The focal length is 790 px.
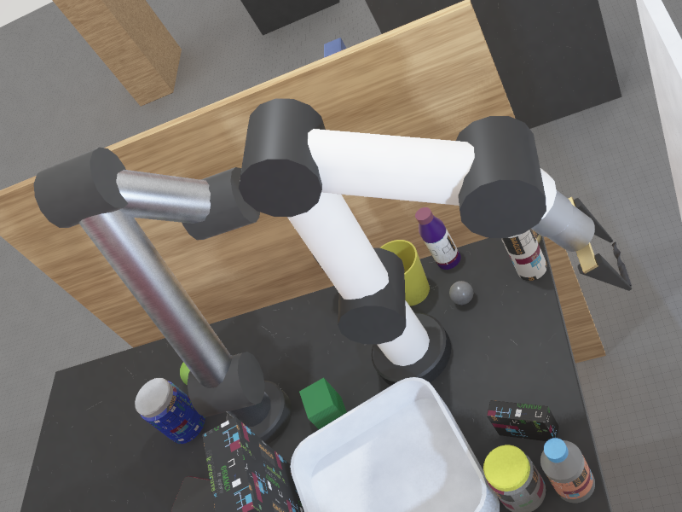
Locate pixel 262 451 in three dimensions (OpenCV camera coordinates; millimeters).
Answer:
(-125, 310, 1259)

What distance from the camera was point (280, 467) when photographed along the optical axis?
130.3 cm

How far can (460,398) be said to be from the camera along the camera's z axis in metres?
1.32

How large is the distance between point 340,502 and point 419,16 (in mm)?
1704

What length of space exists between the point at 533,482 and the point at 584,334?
3.615ft

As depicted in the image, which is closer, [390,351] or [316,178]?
[316,178]

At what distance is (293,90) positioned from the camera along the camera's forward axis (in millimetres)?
1512

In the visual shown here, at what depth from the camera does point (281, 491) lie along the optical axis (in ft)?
4.10

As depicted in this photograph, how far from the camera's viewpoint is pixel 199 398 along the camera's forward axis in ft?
4.44

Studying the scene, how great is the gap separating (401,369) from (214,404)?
326mm

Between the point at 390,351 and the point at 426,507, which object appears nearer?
the point at 426,507

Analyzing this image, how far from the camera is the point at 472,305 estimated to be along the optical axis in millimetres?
1425

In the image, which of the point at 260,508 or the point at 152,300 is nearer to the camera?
the point at 260,508

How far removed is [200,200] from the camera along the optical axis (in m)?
1.23

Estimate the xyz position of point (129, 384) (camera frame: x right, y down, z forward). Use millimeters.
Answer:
(-451, 273, 1689)

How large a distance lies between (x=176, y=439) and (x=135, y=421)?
6.13 inches

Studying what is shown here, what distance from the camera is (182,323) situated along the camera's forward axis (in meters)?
1.27

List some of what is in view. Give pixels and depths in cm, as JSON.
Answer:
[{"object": "jar", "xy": [514, 479], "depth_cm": 109.5}, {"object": "box", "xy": [523, 421], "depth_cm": 117.6}, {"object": "block", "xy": [322, 404], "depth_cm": 134.7}, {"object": "bottle", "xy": [567, 470], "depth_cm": 107.3}]
